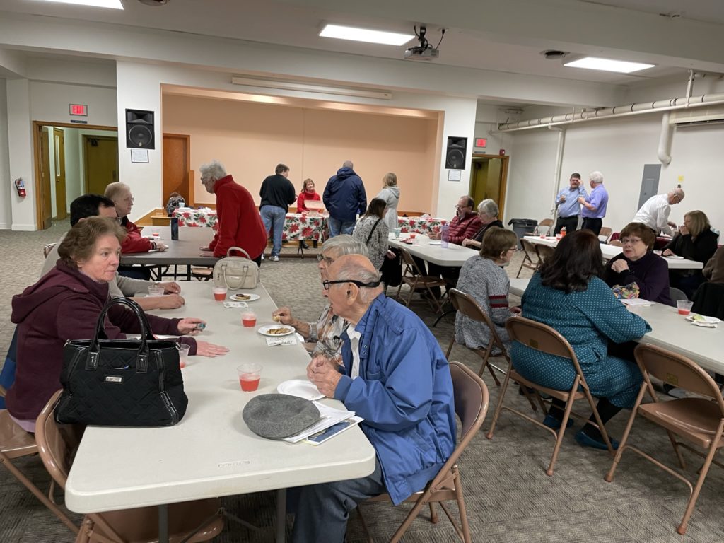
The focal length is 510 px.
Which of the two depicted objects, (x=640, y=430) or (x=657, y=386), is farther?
(x=657, y=386)

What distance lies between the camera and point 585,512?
2379mm

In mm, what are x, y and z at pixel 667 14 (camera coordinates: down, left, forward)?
(-3052, -3623, 6082)

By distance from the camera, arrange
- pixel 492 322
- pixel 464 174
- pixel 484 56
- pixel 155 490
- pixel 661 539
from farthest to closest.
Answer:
1. pixel 464 174
2. pixel 484 56
3. pixel 492 322
4. pixel 661 539
5. pixel 155 490

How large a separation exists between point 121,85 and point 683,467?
9535 millimetres

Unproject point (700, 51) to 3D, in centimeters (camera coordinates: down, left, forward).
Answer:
(-278, -427, 646)

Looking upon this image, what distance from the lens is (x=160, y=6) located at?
246 inches

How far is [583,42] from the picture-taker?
20.0 feet

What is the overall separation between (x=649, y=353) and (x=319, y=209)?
349 inches

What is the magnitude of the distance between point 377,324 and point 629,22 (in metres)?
6.32

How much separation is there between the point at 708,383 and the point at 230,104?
11660 millimetres

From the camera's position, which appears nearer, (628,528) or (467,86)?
(628,528)

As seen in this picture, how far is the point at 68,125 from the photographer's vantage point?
35.1 ft

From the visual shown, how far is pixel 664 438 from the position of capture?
314cm

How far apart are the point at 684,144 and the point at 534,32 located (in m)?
4.61

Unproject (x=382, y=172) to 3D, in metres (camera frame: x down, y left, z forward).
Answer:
(-2.54, -0.52, 13.19)

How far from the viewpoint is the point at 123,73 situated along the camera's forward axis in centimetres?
889

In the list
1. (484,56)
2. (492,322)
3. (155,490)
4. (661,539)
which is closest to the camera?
(155,490)

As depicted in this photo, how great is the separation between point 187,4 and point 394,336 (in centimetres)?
604

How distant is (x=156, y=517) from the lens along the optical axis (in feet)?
5.23

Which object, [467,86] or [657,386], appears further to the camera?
[467,86]

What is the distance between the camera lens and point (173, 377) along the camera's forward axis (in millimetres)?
1398

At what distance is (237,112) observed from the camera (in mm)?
11969
